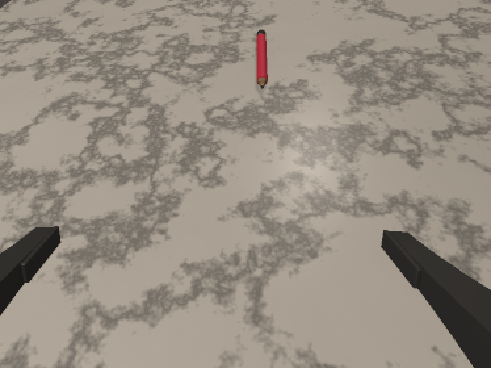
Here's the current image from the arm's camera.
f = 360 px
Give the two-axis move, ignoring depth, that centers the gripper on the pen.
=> To line the gripper up with the pen, it should move 4.3 centimetres right and 4.6 centimetres up.
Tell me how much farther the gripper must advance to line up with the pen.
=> Counting only the direction the gripper points, the pen is ahead of the jaw tips by 27.8 centimetres.
